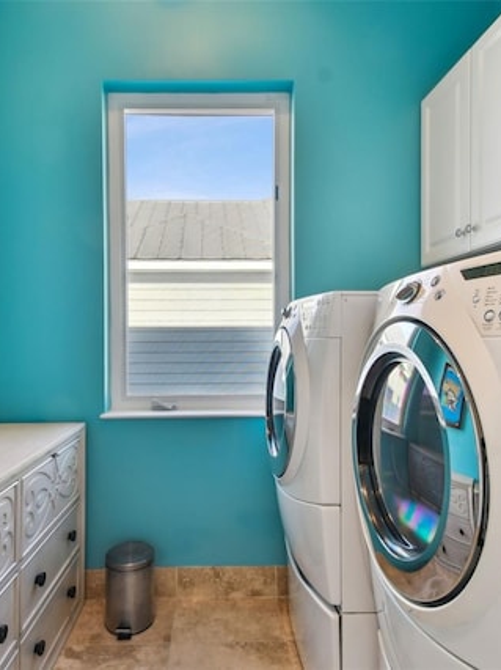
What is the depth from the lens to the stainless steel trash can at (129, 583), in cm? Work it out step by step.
Edges: (130, 539), (129, 638)
Real size parallel to the image plane ≈ 38.9 cm
Size in pixels = √((130 − 129)² + (638 − 539)²) = 99 px
Focal length ≈ 420 px
Distance from the camera = focal length × real size ÷ size in pixels = 420 × 38.9 ÷ 99 = 165.0 cm
